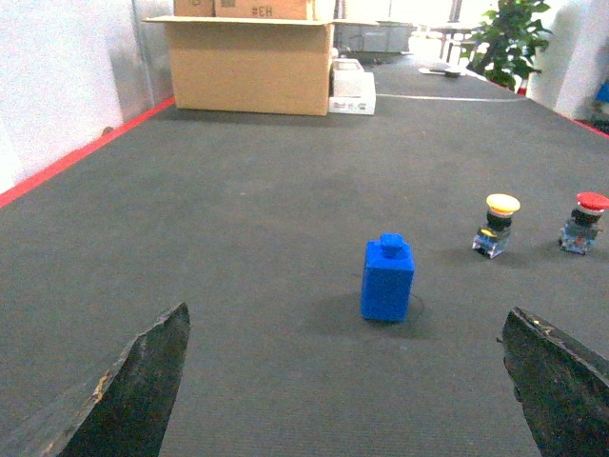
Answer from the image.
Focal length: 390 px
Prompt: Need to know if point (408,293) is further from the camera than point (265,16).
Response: Nope.

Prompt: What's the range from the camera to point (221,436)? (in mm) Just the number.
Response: 301

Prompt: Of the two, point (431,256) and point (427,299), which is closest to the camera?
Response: point (427,299)

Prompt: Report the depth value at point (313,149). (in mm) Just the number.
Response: 893

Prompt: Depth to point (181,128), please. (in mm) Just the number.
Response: 1016

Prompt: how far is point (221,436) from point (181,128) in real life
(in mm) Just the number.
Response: 889

